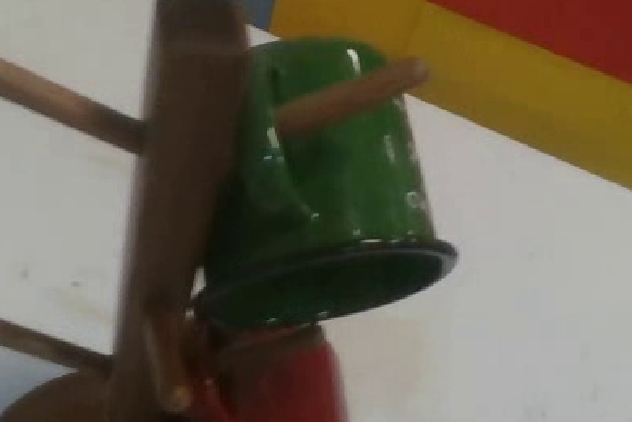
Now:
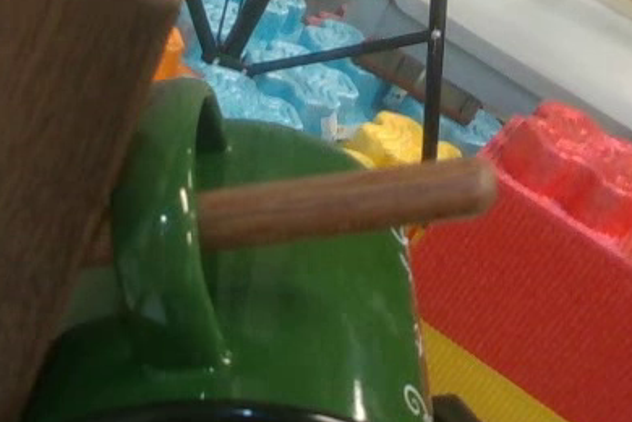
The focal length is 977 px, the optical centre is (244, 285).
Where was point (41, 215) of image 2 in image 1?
[203, 150]
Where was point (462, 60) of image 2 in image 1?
out of view
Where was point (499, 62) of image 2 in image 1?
out of view
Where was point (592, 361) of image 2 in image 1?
[619, 18]
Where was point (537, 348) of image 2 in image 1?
[568, 18]
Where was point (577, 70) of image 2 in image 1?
out of view
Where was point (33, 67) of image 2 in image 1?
[188, 93]
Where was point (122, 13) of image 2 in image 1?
[225, 63]
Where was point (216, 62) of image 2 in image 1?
out of view
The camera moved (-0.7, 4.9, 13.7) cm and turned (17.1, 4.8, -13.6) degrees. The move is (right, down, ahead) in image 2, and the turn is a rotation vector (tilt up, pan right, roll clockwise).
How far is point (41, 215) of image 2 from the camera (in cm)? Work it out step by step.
Same point in image 1: (203, 150)
Lens distortion: small
Without the rotation = (203, 150) rotated by (-17.1, -4.8, 13.6) degrees = (119, 425)
Parallax in y = 425 - 215 = 210 px
Pixels from centre = 425 - 285 = 140 px
Depth = (focal length * move down - pixels from centre * move ahead) / parallax = (977 * 4.9 - 140 * 13.7) / 210 = (4787.3 - 1918) / 210 = 2869.3 / 210 = 13.7 cm
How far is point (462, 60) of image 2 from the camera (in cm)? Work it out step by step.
Same point in image 1: out of view, so can't triangulate
Depth by eye: about 127.4 cm
